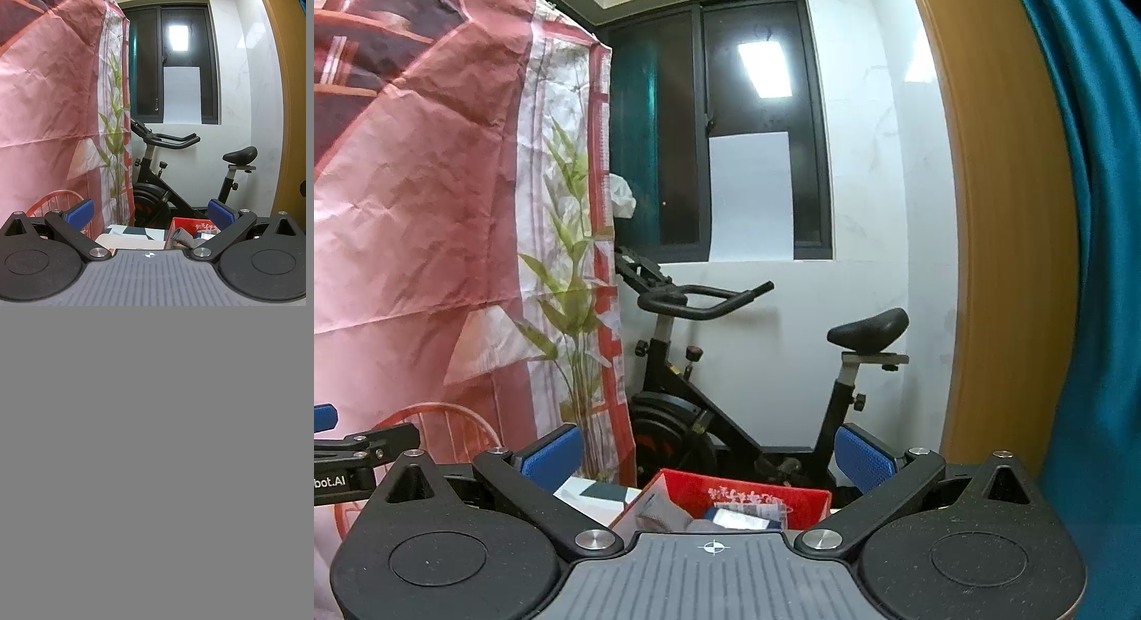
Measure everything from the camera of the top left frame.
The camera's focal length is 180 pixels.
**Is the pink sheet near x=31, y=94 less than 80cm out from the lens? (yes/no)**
Yes.

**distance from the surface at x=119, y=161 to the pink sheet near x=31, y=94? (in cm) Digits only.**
61.3

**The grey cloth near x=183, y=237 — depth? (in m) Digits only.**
0.522

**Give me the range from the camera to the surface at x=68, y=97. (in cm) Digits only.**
47.1

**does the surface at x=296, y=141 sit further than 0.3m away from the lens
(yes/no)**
Yes.

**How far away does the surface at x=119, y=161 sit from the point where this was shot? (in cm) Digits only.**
89.6

